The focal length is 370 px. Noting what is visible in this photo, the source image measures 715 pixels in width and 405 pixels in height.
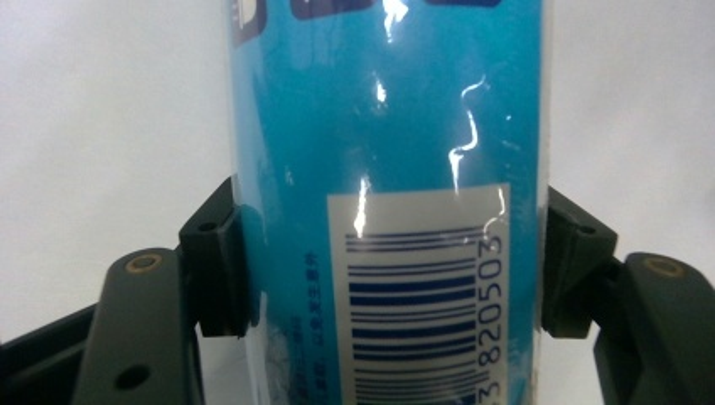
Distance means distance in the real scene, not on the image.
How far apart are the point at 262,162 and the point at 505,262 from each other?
0.150 ft

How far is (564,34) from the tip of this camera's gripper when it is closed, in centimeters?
8.9

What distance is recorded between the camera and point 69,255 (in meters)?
0.107

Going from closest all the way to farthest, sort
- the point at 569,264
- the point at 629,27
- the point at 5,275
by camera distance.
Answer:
the point at 569,264 < the point at 5,275 < the point at 629,27

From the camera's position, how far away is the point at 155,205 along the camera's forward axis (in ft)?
0.361

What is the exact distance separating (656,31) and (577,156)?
5.6 cm

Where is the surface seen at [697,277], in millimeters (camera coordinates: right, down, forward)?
(63, 14, 68)

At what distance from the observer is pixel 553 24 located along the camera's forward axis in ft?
0.414

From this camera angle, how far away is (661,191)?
0.453 feet

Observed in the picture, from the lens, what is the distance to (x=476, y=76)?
0.187 feet

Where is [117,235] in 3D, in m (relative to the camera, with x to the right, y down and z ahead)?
(-0.072, 0.010, 0.109)

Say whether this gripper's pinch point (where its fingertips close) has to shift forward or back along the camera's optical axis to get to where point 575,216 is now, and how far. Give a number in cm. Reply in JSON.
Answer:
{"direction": "back", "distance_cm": 3.1}

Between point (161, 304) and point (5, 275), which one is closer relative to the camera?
point (161, 304)

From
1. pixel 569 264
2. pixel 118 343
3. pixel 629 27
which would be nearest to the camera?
pixel 118 343

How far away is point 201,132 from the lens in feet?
0.363

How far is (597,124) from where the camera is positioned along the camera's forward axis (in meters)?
0.132

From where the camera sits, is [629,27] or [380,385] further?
[629,27]

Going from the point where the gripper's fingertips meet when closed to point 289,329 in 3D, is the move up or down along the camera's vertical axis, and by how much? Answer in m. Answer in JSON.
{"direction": "down", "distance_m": 0.021}

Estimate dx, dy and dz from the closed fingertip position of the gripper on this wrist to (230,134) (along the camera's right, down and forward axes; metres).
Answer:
(-0.049, -0.023, 0.001)

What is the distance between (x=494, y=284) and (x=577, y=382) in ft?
0.355

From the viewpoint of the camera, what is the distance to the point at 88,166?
0.348 feet

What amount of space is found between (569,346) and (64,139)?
0.181 meters

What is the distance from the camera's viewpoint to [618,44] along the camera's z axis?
131mm

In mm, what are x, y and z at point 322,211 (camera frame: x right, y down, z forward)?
(-6, 1, 60)

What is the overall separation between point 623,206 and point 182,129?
0.156 metres

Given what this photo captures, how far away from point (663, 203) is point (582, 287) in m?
0.093
